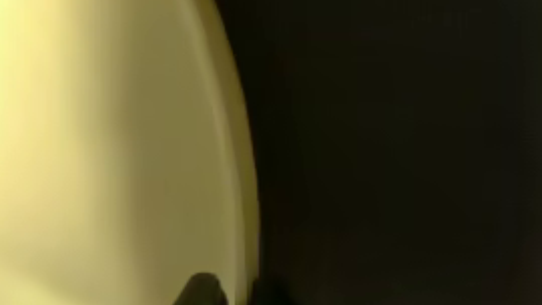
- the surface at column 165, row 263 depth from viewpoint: 107 mm.
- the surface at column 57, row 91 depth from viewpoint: 106 mm.
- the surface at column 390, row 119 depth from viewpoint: 103 mm.
